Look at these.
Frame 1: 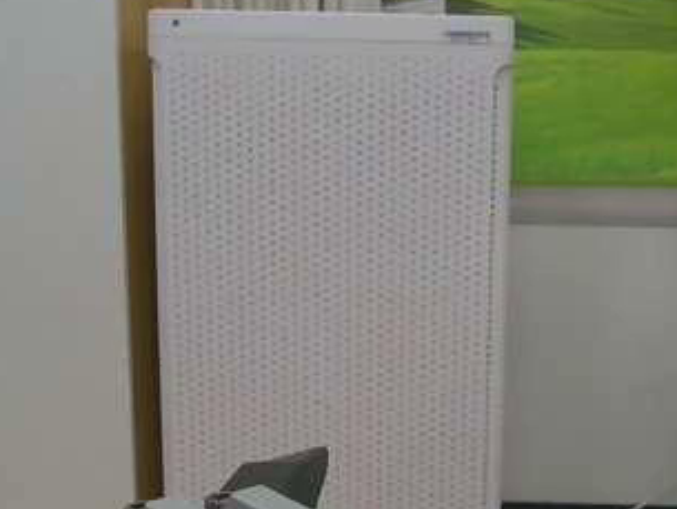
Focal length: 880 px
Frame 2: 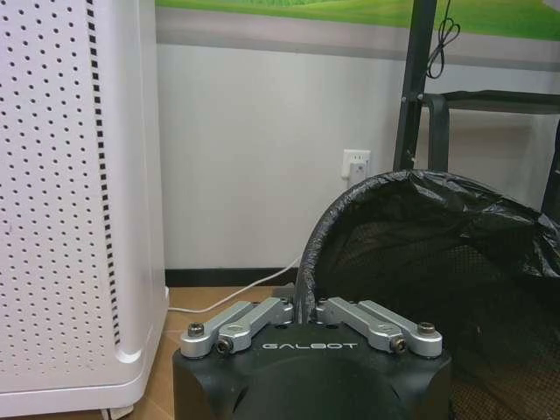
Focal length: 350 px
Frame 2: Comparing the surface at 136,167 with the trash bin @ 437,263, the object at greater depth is the surface at 136,167.
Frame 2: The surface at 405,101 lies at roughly 2.9 ft from the camera.
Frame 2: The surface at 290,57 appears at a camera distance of 3.1 ft.
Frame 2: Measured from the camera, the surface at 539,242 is 0.8 ft away.
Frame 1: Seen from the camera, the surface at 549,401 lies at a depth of 6.2 ft.
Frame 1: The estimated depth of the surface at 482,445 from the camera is 4.6 ft.
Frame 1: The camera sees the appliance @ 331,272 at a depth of 4.6 ft.
